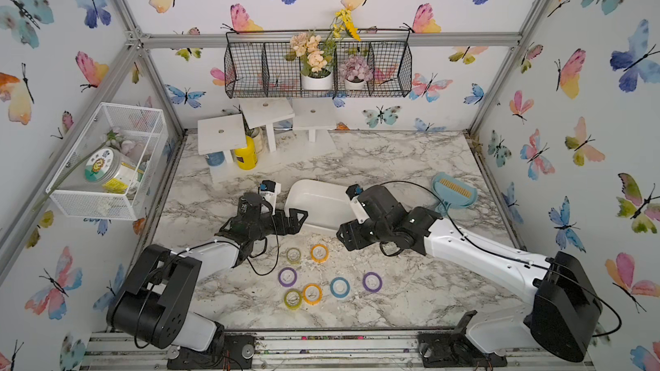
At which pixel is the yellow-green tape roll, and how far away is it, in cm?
(293, 298), 83.6 cm
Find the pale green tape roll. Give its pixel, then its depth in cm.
(293, 255), 91.2 cm
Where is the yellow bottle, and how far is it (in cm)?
(246, 156), 103.4 cm
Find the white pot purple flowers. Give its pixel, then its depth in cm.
(354, 70), 88.7 cm
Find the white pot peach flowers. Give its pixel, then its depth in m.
(316, 75), 0.947 m
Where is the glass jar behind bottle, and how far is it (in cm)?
(259, 134), 110.6 cm
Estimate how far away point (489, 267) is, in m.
0.486
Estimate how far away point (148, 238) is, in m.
0.992
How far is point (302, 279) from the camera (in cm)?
87.1
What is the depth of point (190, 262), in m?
0.480
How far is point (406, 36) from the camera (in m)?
0.932
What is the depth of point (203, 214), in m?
1.003
